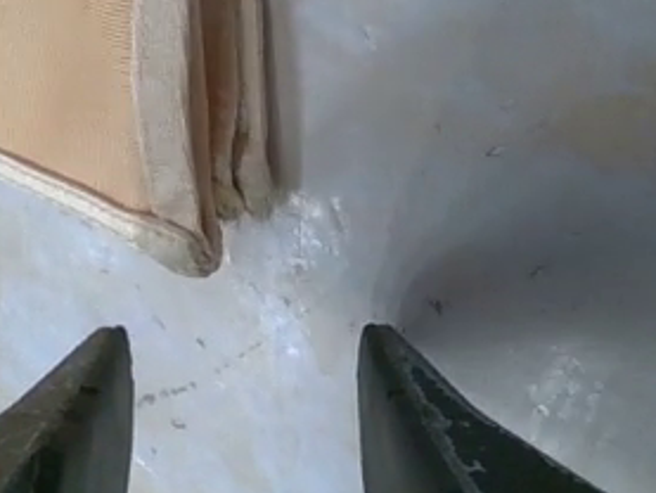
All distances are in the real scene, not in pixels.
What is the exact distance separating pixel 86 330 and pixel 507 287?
0.099m

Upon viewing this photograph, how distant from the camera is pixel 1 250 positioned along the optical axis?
0.665 feet

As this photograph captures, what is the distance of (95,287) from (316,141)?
7.1 centimetres

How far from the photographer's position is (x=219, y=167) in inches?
5.66

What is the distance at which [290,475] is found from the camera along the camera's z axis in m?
0.191

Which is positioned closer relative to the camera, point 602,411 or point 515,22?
point 515,22

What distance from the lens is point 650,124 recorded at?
0.361 feet

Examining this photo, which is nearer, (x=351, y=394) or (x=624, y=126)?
(x=624, y=126)

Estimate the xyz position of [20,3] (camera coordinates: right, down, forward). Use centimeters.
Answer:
(-4.6, -3.6, 15.0)

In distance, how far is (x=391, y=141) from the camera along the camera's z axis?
131 mm

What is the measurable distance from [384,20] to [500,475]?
56 mm

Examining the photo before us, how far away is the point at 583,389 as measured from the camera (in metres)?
0.138

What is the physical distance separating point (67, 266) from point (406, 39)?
9.7 centimetres

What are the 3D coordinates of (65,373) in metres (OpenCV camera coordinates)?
(-0.031, 0.015, 0.118)

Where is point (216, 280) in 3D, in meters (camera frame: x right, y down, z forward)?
(-0.019, 0.006, 0.169)

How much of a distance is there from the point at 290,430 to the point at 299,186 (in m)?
0.055

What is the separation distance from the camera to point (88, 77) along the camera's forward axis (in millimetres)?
150

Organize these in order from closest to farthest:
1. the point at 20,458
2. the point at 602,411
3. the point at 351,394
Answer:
the point at 20,458, the point at 602,411, the point at 351,394

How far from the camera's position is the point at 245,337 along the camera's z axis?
174 millimetres

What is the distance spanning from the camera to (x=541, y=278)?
131mm

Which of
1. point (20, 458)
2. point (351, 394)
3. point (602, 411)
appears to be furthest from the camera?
point (351, 394)

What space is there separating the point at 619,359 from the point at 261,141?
55mm
